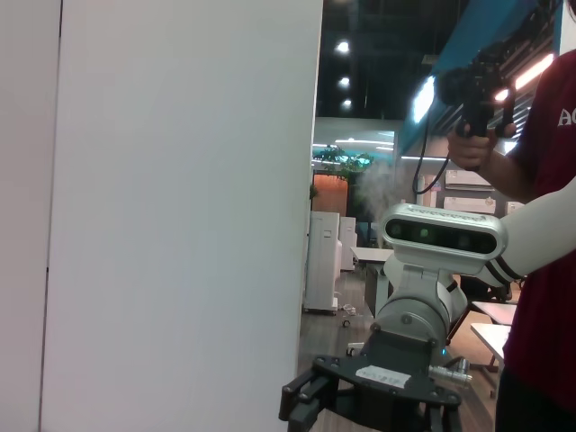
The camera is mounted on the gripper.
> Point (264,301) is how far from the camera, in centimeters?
The camera is 79cm from point (264,301).
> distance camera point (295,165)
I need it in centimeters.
It's about 77cm away.
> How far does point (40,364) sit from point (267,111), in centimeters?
Somewhere around 52cm.
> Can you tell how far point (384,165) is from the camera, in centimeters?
Roughly 681cm.
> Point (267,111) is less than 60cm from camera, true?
no
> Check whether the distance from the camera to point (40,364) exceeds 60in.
no
